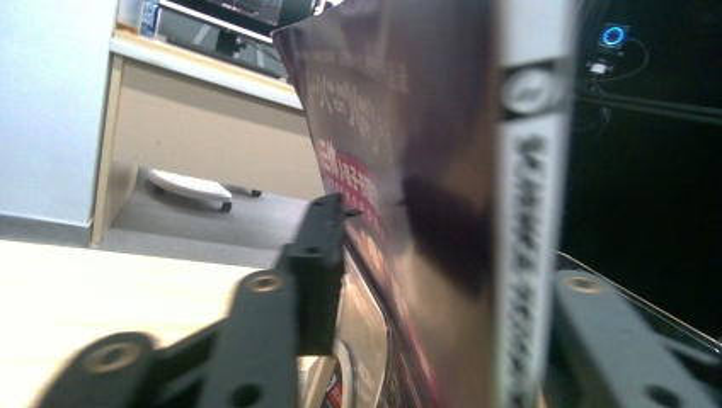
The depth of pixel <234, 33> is 61.8 inches.
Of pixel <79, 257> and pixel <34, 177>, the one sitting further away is pixel <34, 177>.
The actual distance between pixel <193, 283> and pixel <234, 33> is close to 59.6 inches.
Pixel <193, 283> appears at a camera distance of 13.7 inches.
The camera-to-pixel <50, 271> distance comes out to 11.9 inches.
